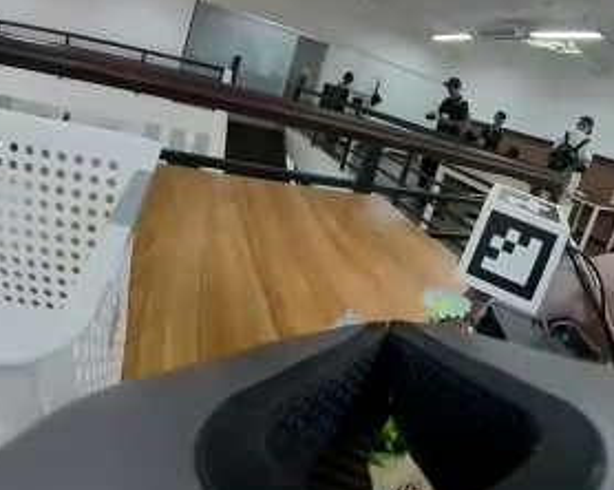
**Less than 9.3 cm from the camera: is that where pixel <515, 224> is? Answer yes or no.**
no

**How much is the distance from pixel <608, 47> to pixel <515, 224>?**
582.2 cm

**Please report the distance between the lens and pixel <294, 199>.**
86.5 cm

